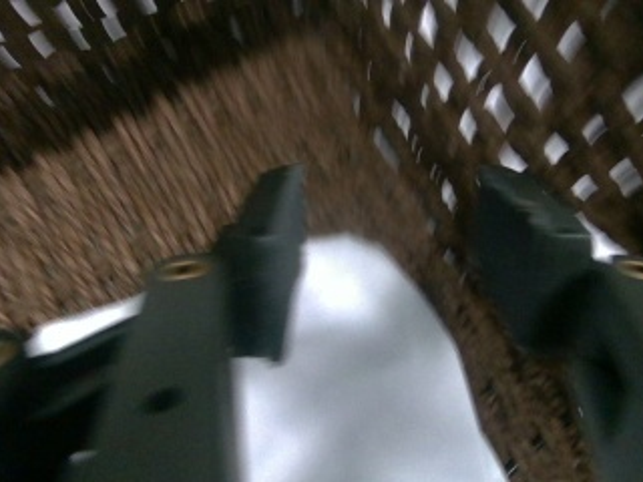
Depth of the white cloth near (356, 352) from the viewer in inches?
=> 5.2
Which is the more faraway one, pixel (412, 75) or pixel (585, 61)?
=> pixel (412, 75)
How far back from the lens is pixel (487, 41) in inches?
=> 3.8
